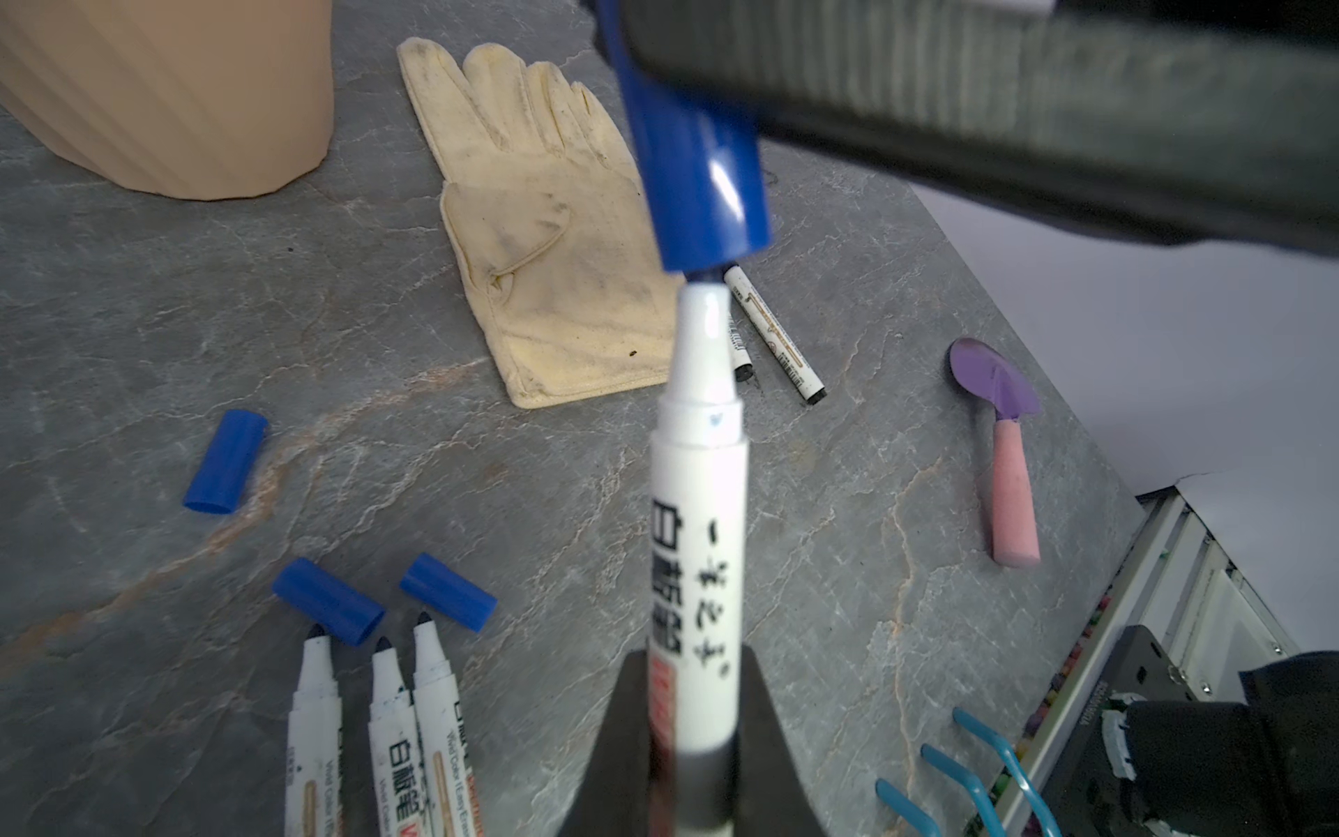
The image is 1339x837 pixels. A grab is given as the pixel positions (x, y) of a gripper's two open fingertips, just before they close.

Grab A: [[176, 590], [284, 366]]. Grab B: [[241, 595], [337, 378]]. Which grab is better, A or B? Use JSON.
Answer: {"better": "A", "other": "misses"}

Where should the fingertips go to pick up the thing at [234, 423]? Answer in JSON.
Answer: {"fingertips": [[173, 458], [292, 472]]}

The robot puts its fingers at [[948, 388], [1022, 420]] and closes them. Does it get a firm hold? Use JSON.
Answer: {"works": true}

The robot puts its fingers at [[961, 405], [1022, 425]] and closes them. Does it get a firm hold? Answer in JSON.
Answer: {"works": true}

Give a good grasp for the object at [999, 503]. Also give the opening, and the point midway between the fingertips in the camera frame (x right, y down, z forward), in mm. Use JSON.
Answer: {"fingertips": [[958, 405], [1025, 426]], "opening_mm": 80, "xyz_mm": [256, 3, 385]}

